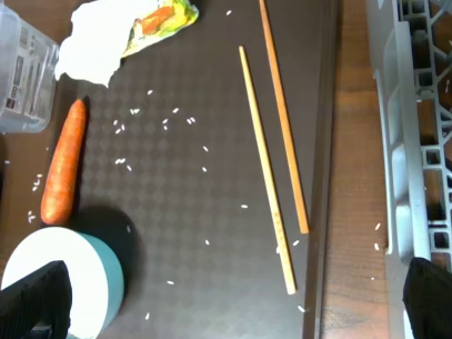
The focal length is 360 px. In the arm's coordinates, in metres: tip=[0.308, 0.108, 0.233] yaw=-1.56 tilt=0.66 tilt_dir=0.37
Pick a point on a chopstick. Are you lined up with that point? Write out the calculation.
Chopstick: pixel (287, 267)
Spot straight below the gripper: (312, 244)
Gap right in the picture ≈ -0.023 m
Gap up in the picture ≈ -0.021 m
Picture right, in the arm's axes = (cos(yaw), sin(yaw)) = (cos(-1.56), sin(-1.56)) = (0.011, -1.000)
Picture up, in the arm's axes = (-sin(yaw), cos(yaw)) = (1.000, 0.011)
Move = gap right × picture right + gap up × picture up = -0.023 × (0.011, -1.000) + (-0.021) × (1.000, 0.011) = (-0.021, 0.023) m
Goal = tip + move = (0.308, 0.108) + (-0.021, 0.023) = (0.287, 0.131) m
Length of the move = √((-0.021)² + 0.023²) = 0.031 m
Lined up (within 0.02 m)? 0.031 ≥ 0.02, so no
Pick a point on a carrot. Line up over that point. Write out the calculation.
Carrot: pixel (58, 199)
Spot straight below the gripper: (312, 244)
Gap right in the picture ≈ -0.254 m
Gap up in the picture ≈ 0.041 m
Picture right, in the arm's axes = (cos(yaw), sin(yaw)) = (cos(-1.56), sin(-1.56)) = (0.011, -1.000)
Picture up, in the arm's axes = (-sin(yaw), cos(yaw)) = (1.000, 0.011)
Move = gap right × picture right + gap up × picture up = -0.254 × (0.011, -1.000) + 0.041 × (1.000, 0.011) = (0.038, 0.254) m
Goal = tip + move = (0.308, 0.108) + (0.038, 0.254) = (0.346, 0.362) m
Length of the move = √(0.038² + 0.254²) = 0.257 m
Already lined up (within 0.02 m)? 0.257 ≥ 0.02, so no
